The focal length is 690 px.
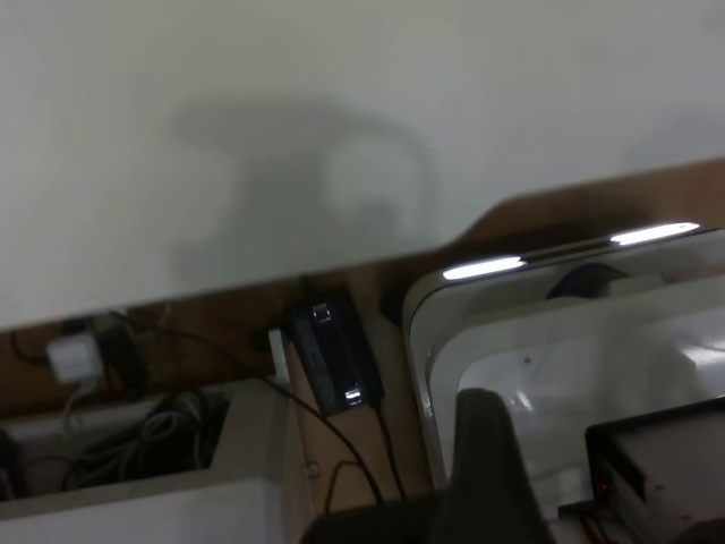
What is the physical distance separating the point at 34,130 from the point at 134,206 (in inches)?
2.80

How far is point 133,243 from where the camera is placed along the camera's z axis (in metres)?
0.436

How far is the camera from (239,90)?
1.382 ft

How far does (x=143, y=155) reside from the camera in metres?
0.426

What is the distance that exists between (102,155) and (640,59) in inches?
13.19

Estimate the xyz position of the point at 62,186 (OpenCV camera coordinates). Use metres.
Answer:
(-0.187, -0.057, 0.426)

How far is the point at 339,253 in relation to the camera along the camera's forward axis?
0.447 meters

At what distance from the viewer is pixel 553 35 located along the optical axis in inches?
16.79

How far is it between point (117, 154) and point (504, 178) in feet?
0.788

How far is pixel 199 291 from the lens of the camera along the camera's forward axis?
446mm

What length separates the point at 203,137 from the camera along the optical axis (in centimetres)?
42.6

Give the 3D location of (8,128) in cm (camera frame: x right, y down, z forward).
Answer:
(-21.5, -9.1, 41.7)

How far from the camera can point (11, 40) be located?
40.8 cm

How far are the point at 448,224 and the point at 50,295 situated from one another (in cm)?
25.5

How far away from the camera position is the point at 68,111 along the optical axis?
418mm

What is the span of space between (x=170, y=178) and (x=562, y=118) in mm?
247

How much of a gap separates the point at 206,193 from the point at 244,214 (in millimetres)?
26

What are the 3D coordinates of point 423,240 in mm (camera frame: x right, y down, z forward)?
(34, -26, 449)
